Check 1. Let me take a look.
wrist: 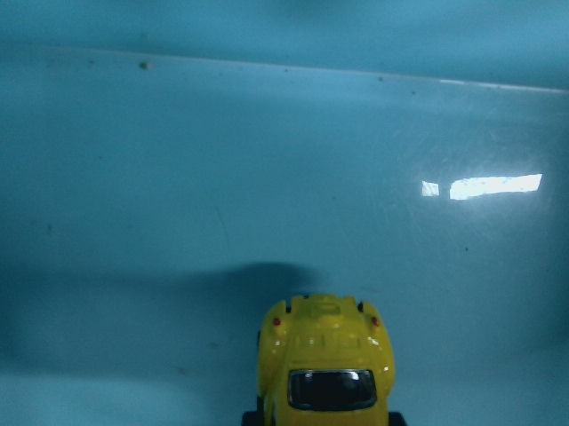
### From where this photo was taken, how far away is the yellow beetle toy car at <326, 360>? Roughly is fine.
It's 117 mm away.

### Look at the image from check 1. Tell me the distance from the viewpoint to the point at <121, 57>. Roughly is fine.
Close to 147 mm.

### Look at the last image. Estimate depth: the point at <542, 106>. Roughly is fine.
It's about 160 mm away.

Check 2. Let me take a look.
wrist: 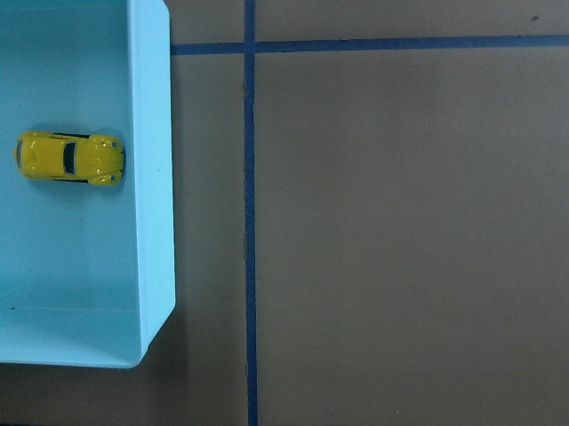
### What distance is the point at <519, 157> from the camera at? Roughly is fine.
It's 382 mm away.

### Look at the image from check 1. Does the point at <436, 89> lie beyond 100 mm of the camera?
yes

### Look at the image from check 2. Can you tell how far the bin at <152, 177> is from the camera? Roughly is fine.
354 mm or so.

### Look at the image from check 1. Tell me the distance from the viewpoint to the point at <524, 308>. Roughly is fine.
Somewhere near 180 mm.

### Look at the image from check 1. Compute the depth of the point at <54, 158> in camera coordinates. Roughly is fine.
Around 153 mm.

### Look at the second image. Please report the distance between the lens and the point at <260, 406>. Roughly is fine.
I'd estimate 427 mm.

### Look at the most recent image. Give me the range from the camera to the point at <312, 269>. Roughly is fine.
Roughly 410 mm.

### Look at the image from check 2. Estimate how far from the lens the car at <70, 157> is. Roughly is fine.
The car at <70, 157> sits about 383 mm away.

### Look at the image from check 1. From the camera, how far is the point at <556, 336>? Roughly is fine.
The depth is 185 mm.

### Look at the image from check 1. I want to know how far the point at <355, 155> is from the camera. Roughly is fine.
Around 160 mm.

